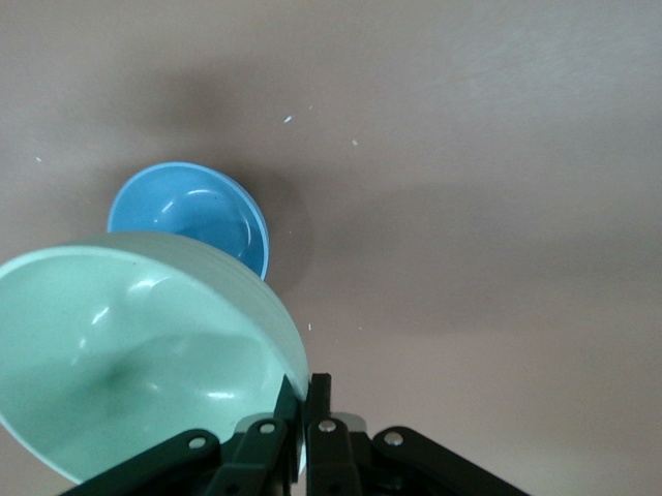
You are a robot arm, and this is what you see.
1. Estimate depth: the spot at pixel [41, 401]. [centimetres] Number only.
16.4
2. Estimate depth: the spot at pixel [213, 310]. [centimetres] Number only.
19.3
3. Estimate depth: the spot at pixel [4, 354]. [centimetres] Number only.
15.5
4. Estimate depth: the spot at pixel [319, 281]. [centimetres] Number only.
37.7
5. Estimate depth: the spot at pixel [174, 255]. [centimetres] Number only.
13.3
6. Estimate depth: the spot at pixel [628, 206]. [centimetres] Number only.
32.4
